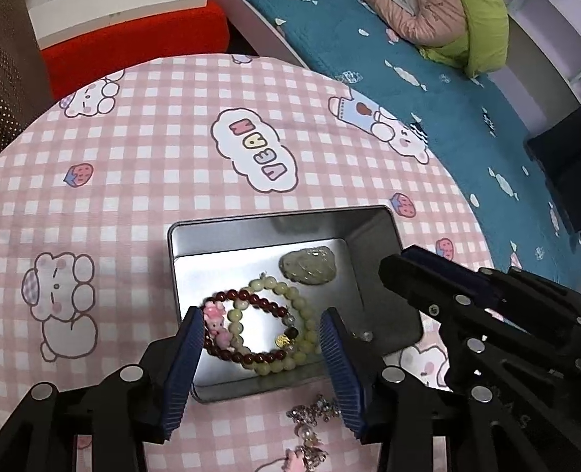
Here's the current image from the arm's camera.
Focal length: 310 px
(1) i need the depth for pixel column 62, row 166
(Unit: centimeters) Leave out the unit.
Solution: 20.3
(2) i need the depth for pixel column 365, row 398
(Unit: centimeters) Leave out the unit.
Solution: 7.2
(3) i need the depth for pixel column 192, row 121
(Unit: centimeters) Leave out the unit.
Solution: 25.7
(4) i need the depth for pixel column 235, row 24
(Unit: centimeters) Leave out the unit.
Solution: 95.9
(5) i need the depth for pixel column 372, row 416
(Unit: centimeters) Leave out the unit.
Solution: 6.6
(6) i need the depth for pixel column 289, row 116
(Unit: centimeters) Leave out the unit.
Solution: 29.3
